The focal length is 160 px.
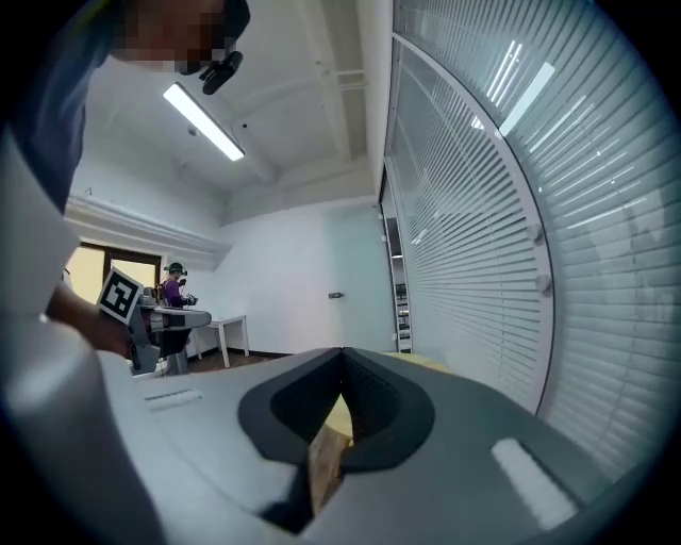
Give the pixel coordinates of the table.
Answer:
[425,363]

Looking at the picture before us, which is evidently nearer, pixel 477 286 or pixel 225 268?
pixel 477 286

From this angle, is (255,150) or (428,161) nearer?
(428,161)

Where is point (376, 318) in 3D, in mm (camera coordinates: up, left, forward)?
(-686, -470, 2124)

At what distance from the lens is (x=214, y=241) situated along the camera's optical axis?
7.579 ft

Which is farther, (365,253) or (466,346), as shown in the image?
(365,253)

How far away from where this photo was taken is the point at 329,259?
90.42 inches

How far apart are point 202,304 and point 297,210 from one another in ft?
8.120

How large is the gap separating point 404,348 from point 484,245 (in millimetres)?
2192

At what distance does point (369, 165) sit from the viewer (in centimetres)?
237.0

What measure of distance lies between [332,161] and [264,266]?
2.156m

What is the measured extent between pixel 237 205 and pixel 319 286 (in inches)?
94.61

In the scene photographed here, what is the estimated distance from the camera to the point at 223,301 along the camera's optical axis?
2.630 metres

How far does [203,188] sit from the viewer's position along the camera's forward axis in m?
2.306

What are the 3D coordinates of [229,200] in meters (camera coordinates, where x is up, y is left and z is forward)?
(1.457, 2.400, 2.862)

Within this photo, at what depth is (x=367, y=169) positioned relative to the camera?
7.792ft

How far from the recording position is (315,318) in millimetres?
2279

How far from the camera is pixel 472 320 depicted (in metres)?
0.481
